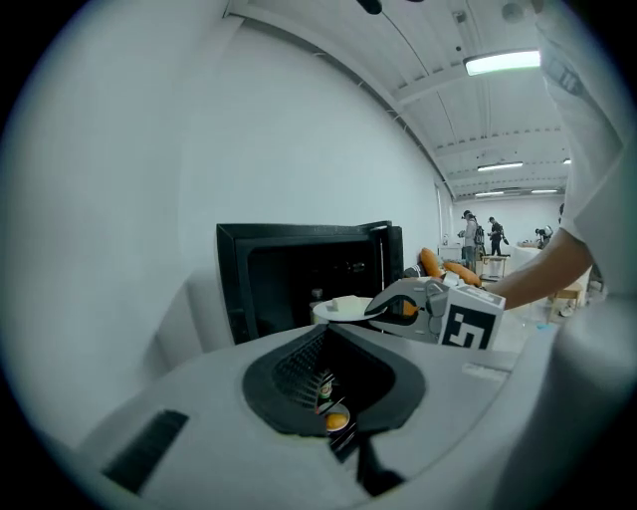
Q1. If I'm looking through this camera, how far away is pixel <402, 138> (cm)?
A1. about 169.2 centimetres

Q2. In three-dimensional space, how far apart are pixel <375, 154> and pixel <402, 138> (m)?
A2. about 1.106 metres

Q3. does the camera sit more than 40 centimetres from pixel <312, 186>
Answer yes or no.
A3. yes

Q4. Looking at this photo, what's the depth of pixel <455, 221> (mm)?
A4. about 4283 millimetres

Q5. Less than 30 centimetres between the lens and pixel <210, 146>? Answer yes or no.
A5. no

